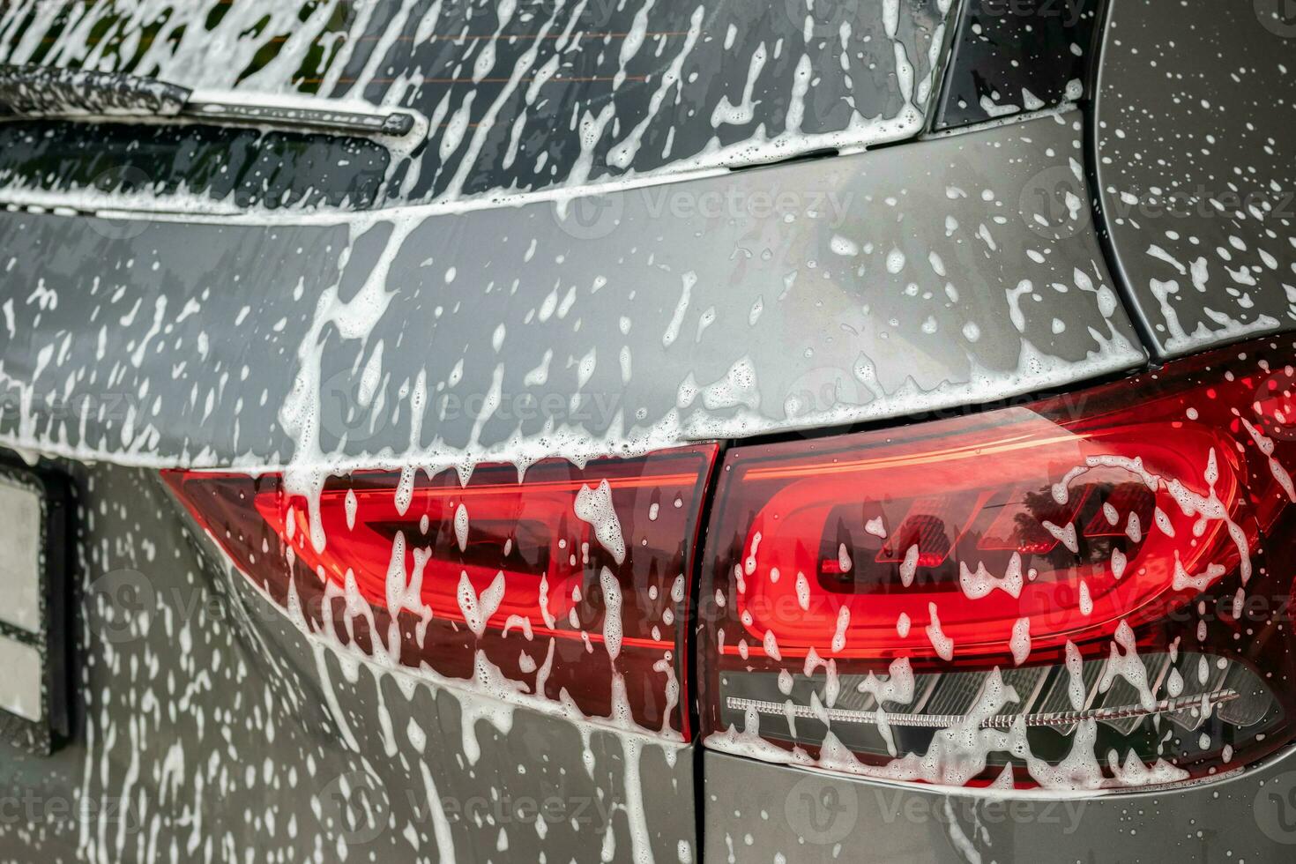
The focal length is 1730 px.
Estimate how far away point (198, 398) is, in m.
1.05
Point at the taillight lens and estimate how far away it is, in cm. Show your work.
Pixel: (486, 573)
Opposite edges: (163, 475), (688, 600)
Apparent span = √((688 − 163)² + (600 − 475)²) = 540 px
Physical span ≈ 30.0 cm
Depth = focal length × physical span ÷ apparent span = 1730 × 30.0 ÷ 540 = 96.1 cm
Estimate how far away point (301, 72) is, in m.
1.15
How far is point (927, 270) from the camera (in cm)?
93.2
